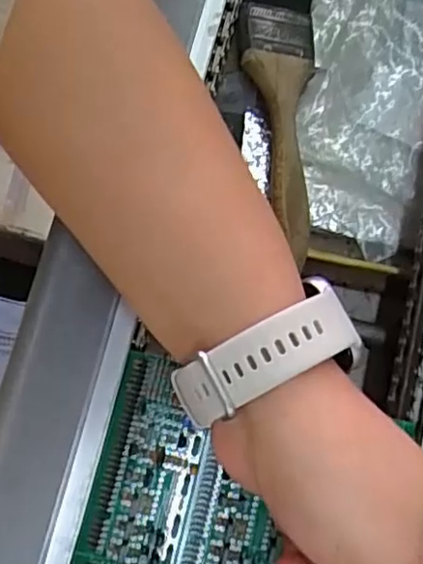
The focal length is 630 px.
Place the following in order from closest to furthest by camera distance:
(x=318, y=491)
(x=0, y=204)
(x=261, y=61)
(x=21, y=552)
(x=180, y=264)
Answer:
1. (x=318, y=491)
2. (x=180, y=264)
3. (x=21, y=552)
4. (x=261, y=61)
5. (x=0, y=204)

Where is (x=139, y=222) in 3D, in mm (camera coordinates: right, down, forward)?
(-26, -22, 227)

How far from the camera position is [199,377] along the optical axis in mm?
214

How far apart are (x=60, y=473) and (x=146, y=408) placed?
4.2 centimetres

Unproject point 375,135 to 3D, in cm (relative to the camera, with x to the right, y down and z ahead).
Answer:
(9.9, -8.8, 37.0)

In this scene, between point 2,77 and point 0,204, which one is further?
point 0,204

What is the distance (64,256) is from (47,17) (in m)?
0.099

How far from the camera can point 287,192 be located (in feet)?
1.129

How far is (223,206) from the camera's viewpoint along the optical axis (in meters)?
0.222

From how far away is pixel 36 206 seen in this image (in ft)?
1.602

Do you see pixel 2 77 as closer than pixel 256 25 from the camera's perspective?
Yes

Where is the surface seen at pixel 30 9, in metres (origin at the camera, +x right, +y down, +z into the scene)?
(-0.066, -0.100, 0.222)

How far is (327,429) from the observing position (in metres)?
0.201

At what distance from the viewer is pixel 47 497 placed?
0.263 meters

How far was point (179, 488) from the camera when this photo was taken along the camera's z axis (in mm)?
274

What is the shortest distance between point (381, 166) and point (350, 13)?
10.8 centimetres

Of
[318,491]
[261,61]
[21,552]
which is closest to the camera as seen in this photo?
[318,491]

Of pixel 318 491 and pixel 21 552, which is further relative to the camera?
pixel 21 552

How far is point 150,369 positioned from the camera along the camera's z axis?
0.277 m

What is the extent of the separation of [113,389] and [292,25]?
0.781ft

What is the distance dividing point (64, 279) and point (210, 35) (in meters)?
0.134

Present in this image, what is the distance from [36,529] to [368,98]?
0.290 metres

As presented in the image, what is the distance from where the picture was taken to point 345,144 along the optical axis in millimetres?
369
